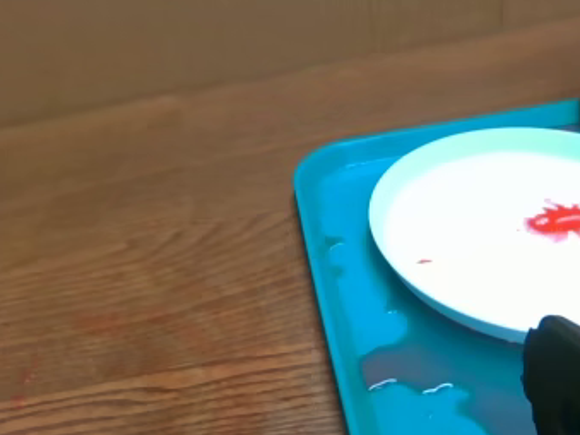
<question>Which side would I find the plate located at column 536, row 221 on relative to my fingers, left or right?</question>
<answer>right</answer>
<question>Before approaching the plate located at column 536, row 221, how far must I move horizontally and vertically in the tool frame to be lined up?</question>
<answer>16.9 cm right; 12.0 cm down</answer>
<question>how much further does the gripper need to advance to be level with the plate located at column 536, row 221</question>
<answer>21.3 cm</answer>
